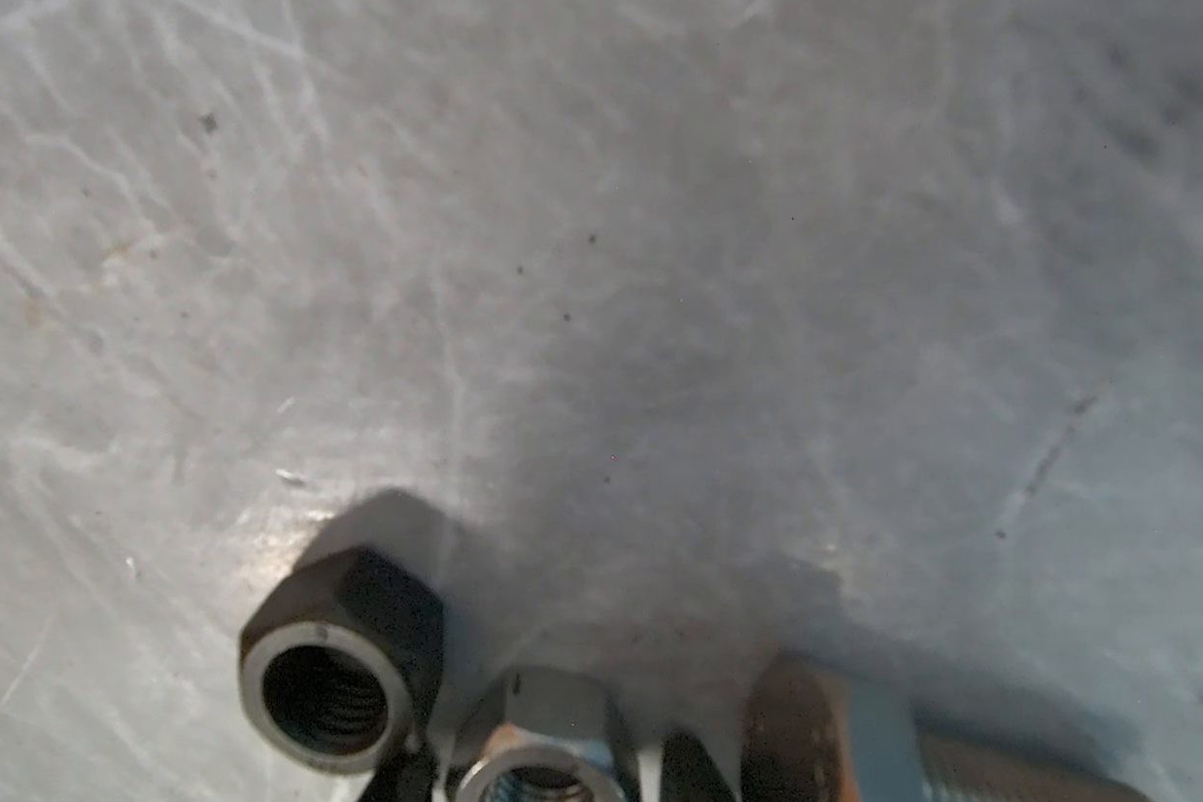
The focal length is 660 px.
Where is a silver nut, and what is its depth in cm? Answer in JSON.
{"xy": [529, 757], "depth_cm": 8.3}
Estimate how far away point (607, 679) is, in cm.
9.3
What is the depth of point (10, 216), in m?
0.081
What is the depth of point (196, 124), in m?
0.075
